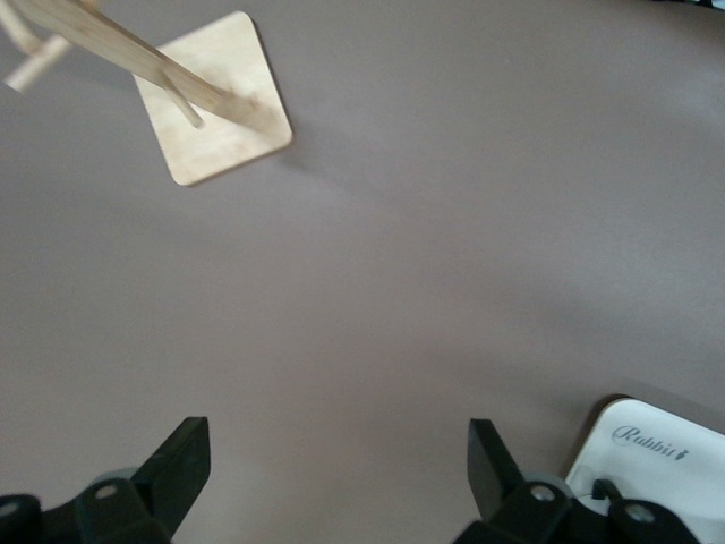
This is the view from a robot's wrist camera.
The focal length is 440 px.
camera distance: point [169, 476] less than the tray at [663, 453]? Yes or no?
Yes.
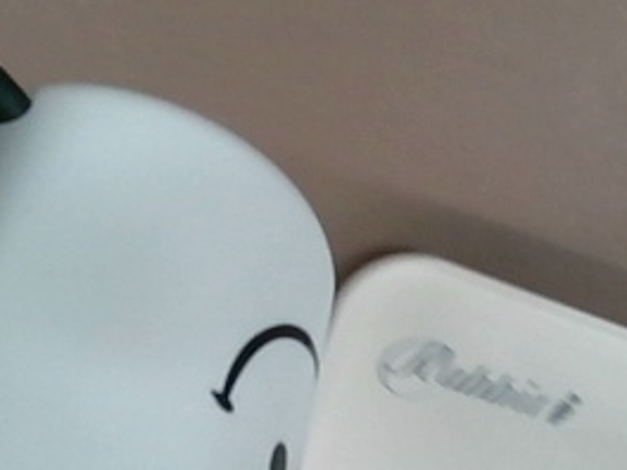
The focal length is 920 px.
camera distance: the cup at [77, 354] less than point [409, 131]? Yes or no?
Yes.
